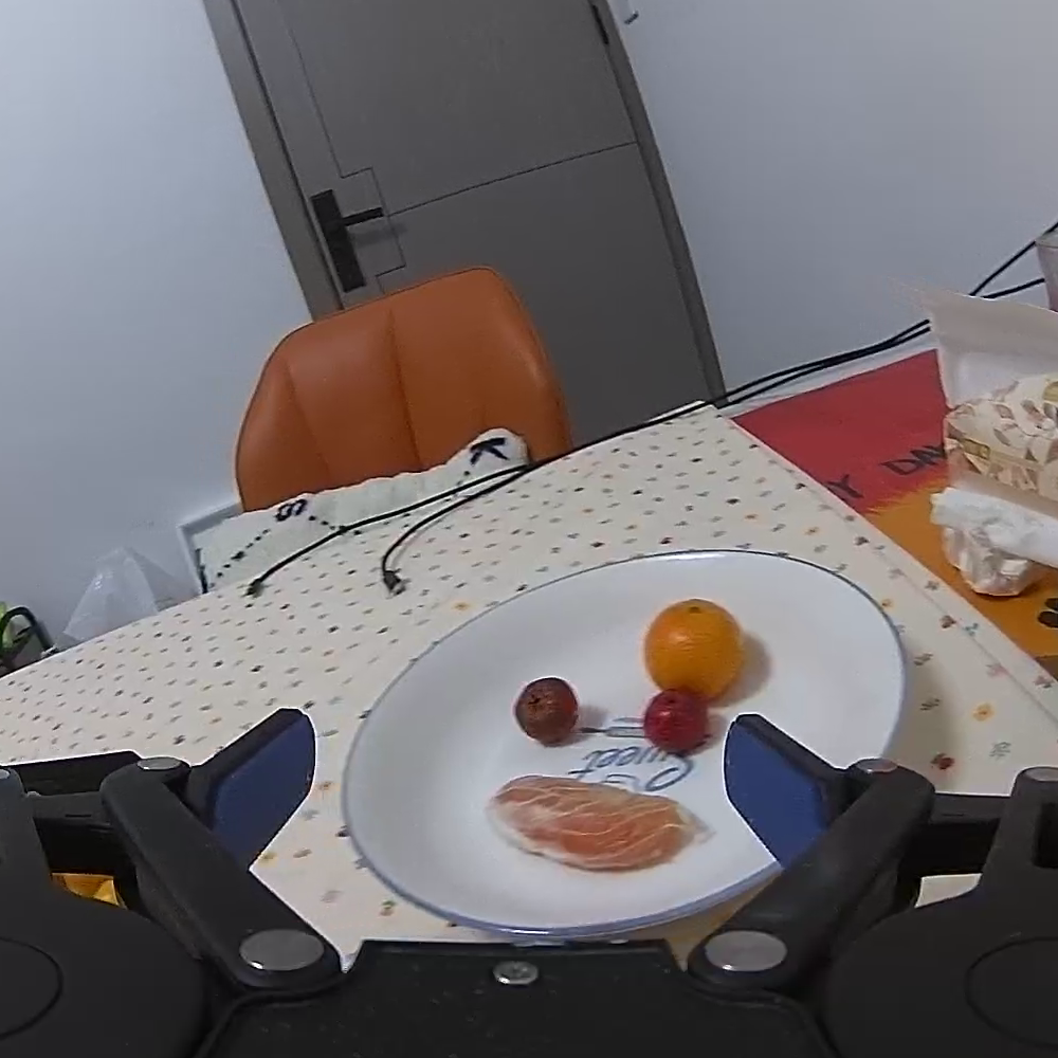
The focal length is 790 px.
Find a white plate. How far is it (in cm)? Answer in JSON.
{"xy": [437, 744], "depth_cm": 31.5}
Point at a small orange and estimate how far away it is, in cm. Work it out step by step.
Location: (695, 649)
Opposite edges: (645, 636), (742, 658)
Apparent size = √((742 - 645)² + (658 - 636)²) = 99 px
Physical size ≈ 3.9 cm
Depth = focal length · physical size / apparent size = 790 · 3.9 / 99 = 31.1 cm
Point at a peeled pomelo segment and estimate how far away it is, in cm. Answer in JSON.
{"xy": [566, 821], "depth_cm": 24.0}
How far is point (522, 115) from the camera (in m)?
1.62
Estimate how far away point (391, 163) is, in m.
1.61
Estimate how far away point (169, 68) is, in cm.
144.9
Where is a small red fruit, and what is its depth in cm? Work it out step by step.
Location: (678, 721)
Opposite edges: (643, 721), (709, 721)
Apparent size = 709 - 643 = 66 px
Physical size ≈ 2.4 cm
Depth = focal length · physical size / apparent size = 790 · 2.4 / 66 = 28.7 cm
